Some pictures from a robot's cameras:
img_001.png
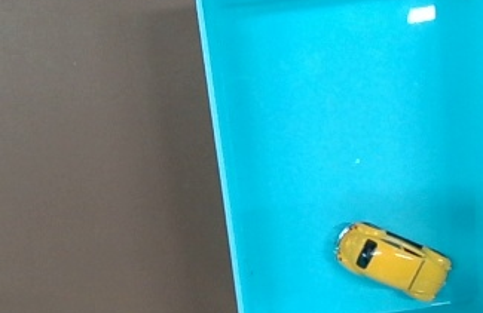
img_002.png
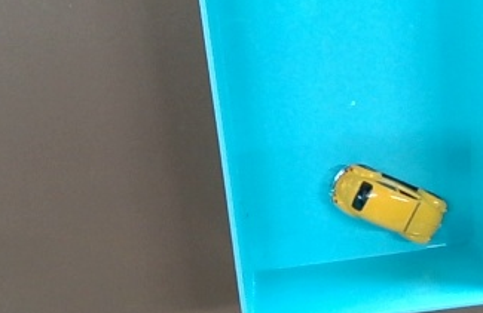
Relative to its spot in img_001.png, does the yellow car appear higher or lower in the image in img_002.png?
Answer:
higher
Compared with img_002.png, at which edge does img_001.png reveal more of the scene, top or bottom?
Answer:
top
